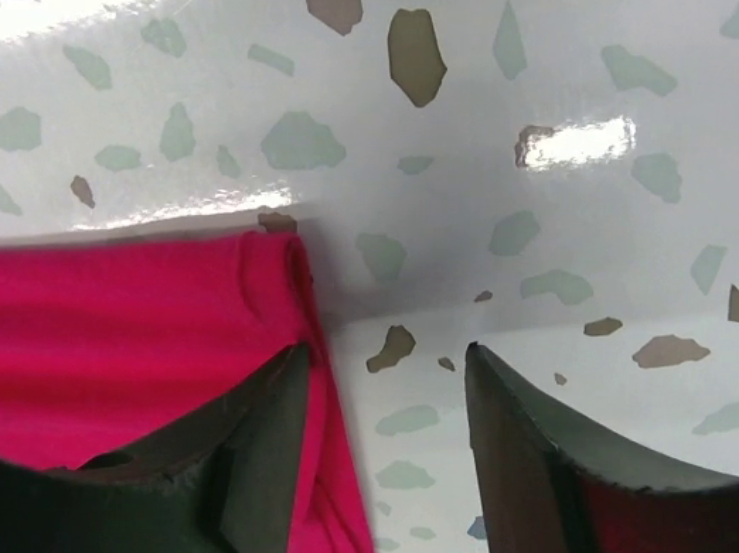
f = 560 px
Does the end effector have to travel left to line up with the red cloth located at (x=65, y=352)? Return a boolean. True
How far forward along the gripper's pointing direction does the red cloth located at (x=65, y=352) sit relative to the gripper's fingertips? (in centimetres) 0.8 centimetres
